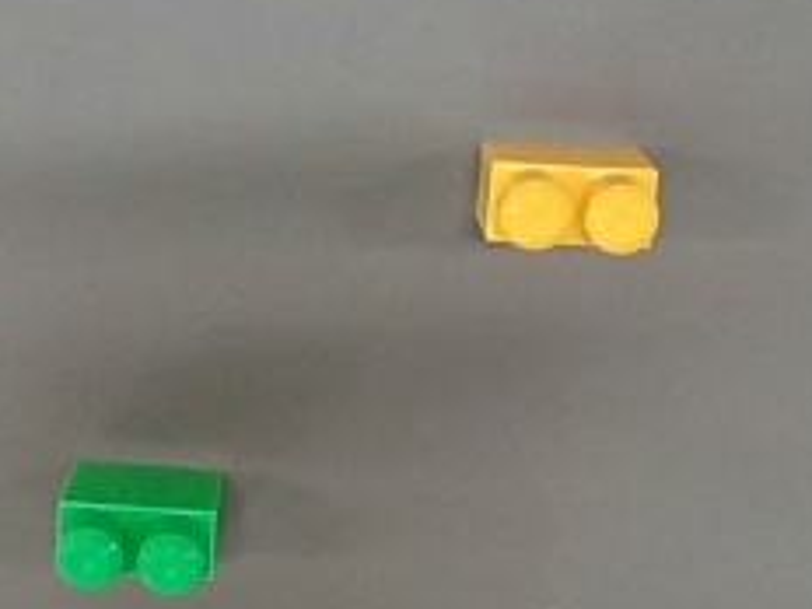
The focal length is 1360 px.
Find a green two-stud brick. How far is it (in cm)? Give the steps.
Location: (134, 519)
Edge pixels: (57, 524), (218, 532)
Size in the image = sqrt((218 - 57)^2 + (532 - 524)^2) = 161 px
True size ≈ 6.3 cm
Depth = focal length * true size / size in the image = 1360 * 6.3 / 161 = 53.2 cm
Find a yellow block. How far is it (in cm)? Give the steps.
Location: (547, 190)
Edge pixels: (477, 193), (656, 201)
Size in the image = sqrt((656 - 477)^2 + (201 - 193)^2) = 179 px
True size ≈ 6.4 cm
Depth = focal length * true size / size in the image = 1360 * 6.4 / 179 = 48.6 cm
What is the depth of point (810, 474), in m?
0.566
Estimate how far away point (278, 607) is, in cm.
58.1
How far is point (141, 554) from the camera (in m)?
0.523
